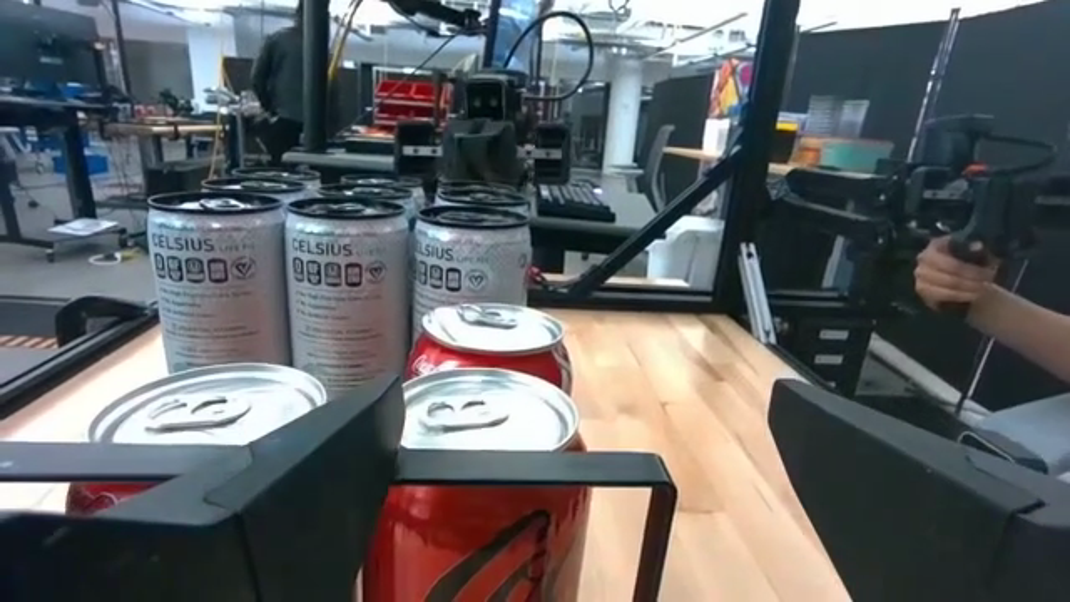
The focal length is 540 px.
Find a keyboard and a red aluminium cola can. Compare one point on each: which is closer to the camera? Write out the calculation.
Keyboard: pixel (570, 201), depth: about 111.7 cm
Red aluminium cola can: pixel (477, 335), depth: about 19.9 cm
Depths: 19.9 < 111.7
Closer: red aluminium cola can
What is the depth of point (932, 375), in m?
2.770
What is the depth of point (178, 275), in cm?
24.1
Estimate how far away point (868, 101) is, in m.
3.262
